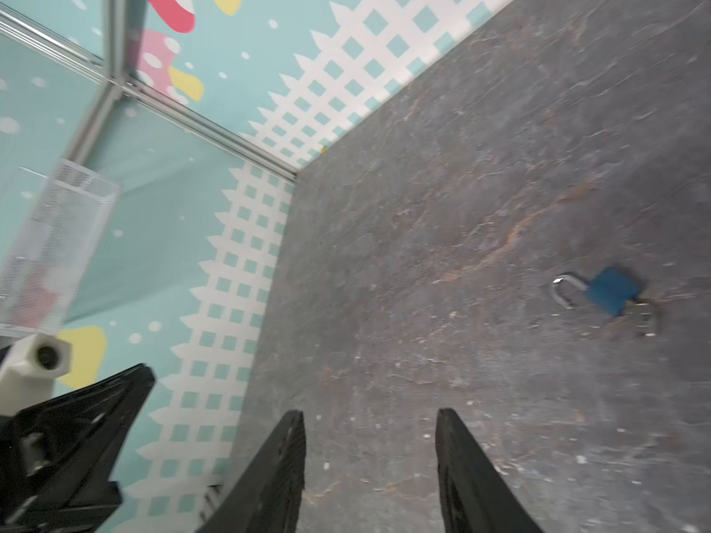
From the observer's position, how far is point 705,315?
0.18 metres

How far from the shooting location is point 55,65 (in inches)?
25.09

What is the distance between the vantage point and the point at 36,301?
1.603 feet

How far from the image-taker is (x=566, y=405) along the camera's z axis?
223 millimetres

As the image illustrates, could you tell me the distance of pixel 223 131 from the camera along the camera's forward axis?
79.3 cm

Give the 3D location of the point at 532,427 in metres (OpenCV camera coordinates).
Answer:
(0.135, 0.114, 0.236)

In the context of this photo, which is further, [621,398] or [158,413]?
[158,413]

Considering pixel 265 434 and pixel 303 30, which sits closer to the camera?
pixel 303 30

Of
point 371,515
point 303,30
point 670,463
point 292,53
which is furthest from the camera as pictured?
point 292,53

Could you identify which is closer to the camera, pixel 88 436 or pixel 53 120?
pixel 88 436

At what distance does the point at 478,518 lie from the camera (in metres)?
0.06

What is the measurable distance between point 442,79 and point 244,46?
374 millimetres

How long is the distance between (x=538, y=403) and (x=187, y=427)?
710 millimetres

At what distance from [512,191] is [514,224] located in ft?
0.12

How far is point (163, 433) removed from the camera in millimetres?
670

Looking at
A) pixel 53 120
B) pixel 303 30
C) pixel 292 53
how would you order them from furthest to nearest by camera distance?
pixel 53 120 → pixel 292 53 → pixel 303 30

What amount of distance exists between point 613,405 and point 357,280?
1.083ft

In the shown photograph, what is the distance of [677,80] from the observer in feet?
0.71

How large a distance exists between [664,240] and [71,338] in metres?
0.85

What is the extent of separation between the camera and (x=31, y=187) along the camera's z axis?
1.942ft

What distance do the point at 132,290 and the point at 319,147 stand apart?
509mm

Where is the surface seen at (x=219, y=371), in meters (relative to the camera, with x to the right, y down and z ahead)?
(-0.310, 0.223, 0.745)

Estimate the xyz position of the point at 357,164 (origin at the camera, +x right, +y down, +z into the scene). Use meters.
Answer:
(0.005, -0.179, 0.580)
